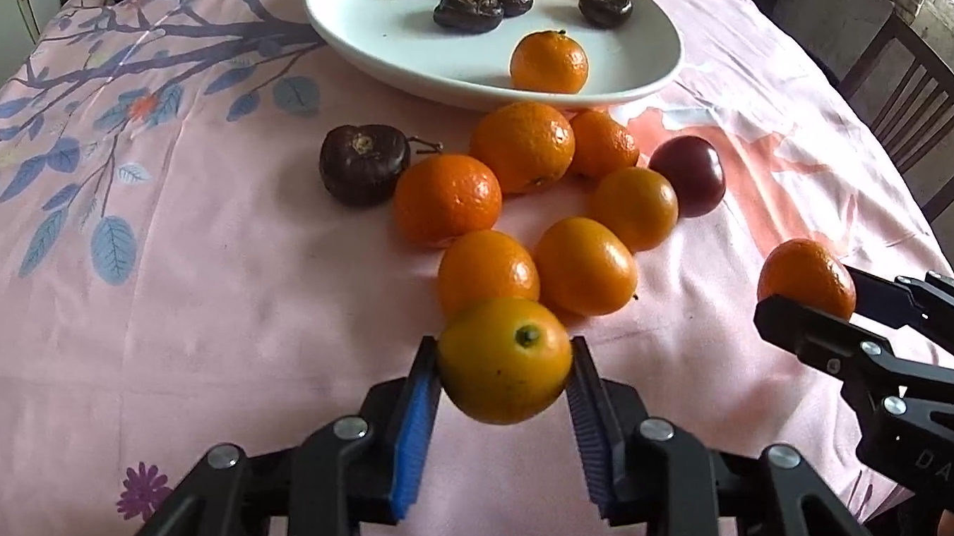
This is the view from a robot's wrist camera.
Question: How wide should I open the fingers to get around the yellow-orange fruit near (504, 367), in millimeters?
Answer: ~33 mm

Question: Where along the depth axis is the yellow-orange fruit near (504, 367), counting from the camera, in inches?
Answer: ~3.8 in

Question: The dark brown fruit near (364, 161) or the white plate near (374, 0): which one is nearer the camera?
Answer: the dark brown fruit

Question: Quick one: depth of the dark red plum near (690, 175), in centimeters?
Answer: ~18.3 cm

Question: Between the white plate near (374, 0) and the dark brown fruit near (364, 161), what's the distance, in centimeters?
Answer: ~17.1 cm

